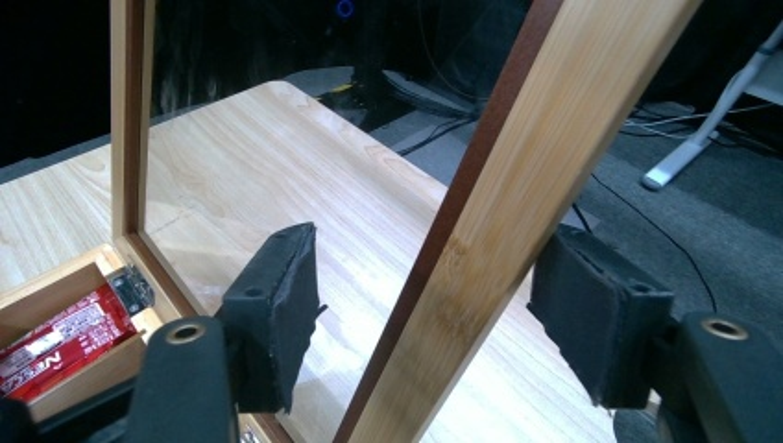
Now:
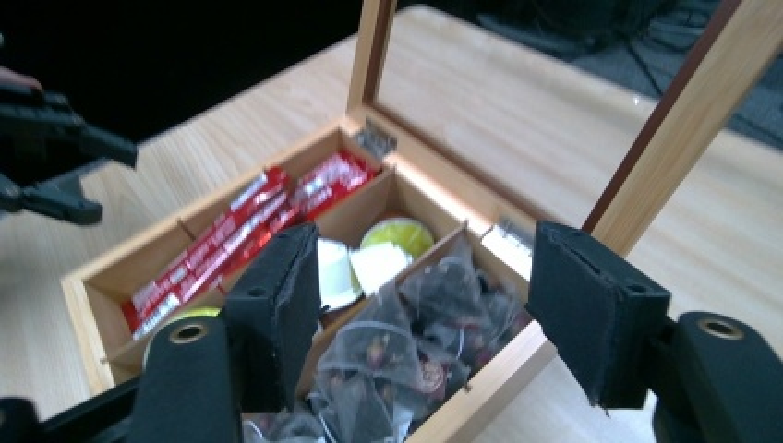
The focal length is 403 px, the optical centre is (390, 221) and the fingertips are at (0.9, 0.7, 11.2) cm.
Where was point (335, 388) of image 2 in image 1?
out of view
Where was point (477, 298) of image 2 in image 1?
out of view
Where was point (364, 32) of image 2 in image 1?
[116, 142]
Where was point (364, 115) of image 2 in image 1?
[126, 250]
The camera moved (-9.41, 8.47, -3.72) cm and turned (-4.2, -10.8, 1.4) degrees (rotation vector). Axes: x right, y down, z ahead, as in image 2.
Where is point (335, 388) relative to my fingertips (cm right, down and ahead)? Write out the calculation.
Match in image 1: out of view, so can't triangulate
Depth ~ 21.3 cm
Right of the camera = (x - centre x) * depth / focal length = (335 - 390) * 21.3 / 403 = -2.9 cm
Down from the camera = (y - centre y) * depth / focal length = (388 - 221) * 21.3 / 403 = 8.8 cm
From the fingertips = (right, down, depth) - fingertips = (-2.9, 8.8, 21.3) - (0.9, 0.7, 11.2) = (-3.8, 8.1, 10.1) cm
Would closing now pinch that exact spot? no
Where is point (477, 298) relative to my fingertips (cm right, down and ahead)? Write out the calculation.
Match in image 1: out of view, so can't triangulate
Depth ~ 22.8 cm
Right of the camera = (x - centre x) * depth / focal length = (477 - 390) * 22.8 / 403 = 4.9 cm
Down from the camera = (y - centre y) * depth / focal length = (298 - 221) * 22.8 / 403 = 4.4 cm
From the fingertips = (right, down, depth) - fingertips = (4.9, 4.4, 22.8) - (0.9, 0.7, 11.2) = (4.0, 3.7, 11.6) cm
Would closing now pinch that exact spot? no
